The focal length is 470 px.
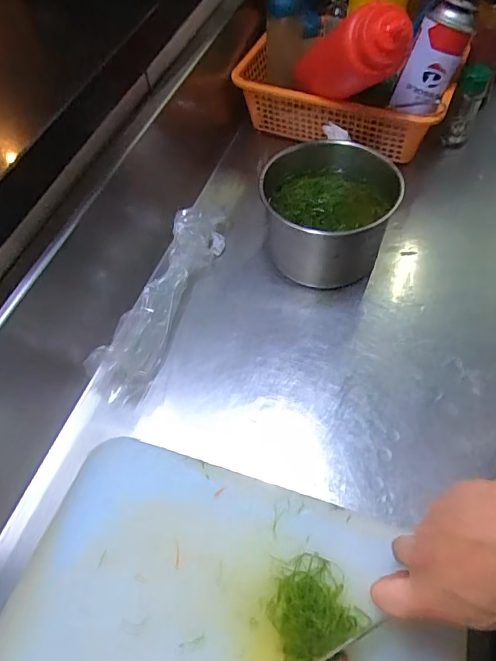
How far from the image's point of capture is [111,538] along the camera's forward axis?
399 mm

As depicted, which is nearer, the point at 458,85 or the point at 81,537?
the point at 81,537

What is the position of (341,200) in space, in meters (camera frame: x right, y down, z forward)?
(0.110, -0.154, 0.549)

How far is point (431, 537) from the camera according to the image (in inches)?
11.62

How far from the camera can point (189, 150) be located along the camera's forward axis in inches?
29.94

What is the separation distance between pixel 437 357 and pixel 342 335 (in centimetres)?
10.6

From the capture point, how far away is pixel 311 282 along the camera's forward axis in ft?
1.843

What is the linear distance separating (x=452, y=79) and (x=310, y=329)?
14.80 inches

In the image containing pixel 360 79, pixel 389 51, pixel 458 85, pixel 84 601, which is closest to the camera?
pixel 84 601

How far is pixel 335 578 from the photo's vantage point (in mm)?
370

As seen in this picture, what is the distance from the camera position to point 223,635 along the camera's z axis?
355 millimetres

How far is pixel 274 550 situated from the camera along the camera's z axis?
0.385 meters

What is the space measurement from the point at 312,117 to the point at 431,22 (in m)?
0.179

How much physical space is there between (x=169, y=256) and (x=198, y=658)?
40.1 cm

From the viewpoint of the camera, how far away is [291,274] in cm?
57.1

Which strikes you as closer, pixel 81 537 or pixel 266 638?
pixel 266 638

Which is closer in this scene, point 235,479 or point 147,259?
point 235,479

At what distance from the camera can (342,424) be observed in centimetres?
47.3

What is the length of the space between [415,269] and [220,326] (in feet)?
0.831

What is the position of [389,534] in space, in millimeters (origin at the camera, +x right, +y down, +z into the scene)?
(118, 170, 390)

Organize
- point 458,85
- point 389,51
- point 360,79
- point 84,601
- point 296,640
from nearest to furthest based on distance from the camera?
point 296,640 < point 84,601 < point 389,51 < point 360,79 < point 458,85

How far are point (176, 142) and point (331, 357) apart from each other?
454 mm

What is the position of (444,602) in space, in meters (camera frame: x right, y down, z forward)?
(0.120, 0.166, 0.286)
